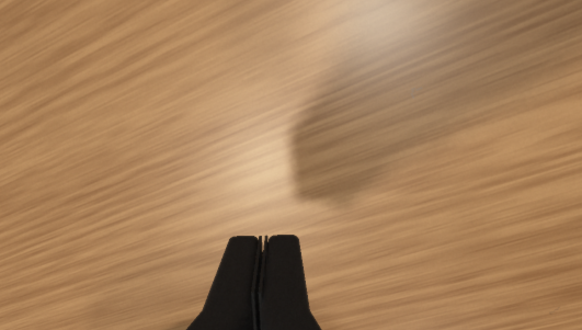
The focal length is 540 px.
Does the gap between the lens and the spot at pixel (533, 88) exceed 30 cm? No.
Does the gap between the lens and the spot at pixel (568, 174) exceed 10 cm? Yes.
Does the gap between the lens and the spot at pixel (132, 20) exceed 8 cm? Yes.
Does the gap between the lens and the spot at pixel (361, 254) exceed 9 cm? Yes.
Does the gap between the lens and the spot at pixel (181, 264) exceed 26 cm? No.
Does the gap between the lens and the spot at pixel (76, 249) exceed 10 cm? Yes.
